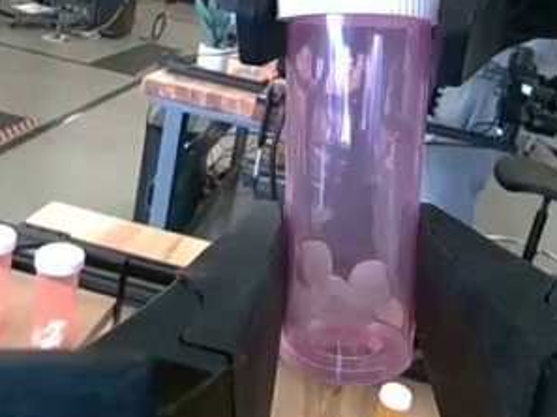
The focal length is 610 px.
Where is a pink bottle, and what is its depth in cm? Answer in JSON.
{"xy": [357, 10], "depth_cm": 9.4}
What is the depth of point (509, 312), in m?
0.068
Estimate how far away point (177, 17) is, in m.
6.610
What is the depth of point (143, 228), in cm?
83.6
